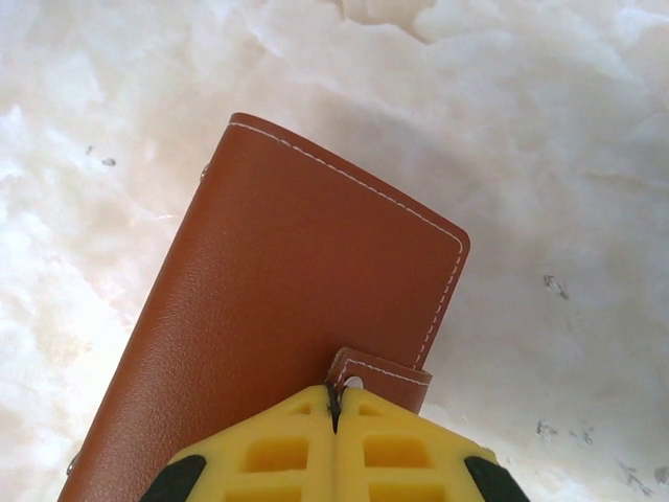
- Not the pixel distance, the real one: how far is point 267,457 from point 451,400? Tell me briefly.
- Looks like 0.101 metres.
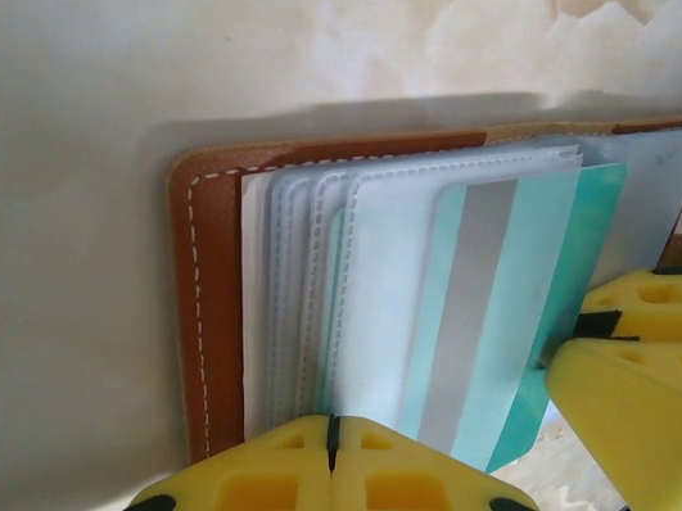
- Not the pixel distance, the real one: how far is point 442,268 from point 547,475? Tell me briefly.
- Looks like 0.165 metres.
